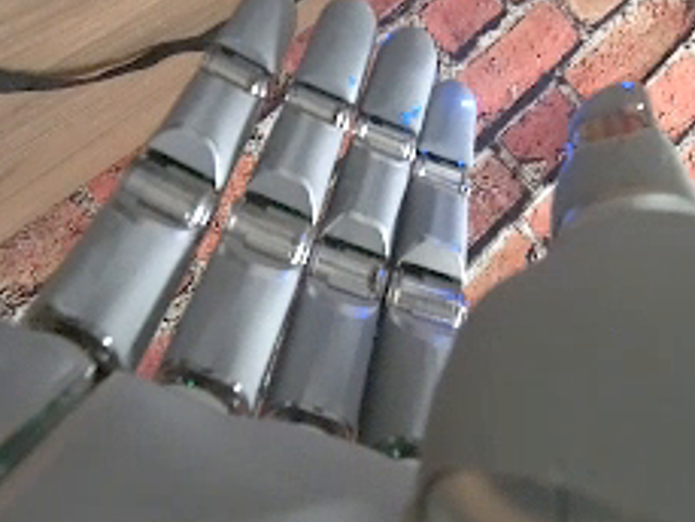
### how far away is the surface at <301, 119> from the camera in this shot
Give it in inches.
It's 4.6 in away.

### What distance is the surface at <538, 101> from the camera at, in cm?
It's 64.9 cm away.

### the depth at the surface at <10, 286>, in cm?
Approximately 50.9 cm.

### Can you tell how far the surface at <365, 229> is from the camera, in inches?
Close to 4.4 in.

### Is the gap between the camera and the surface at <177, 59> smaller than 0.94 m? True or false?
True.

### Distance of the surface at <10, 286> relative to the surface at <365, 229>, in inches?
Roughly 18.5 in.

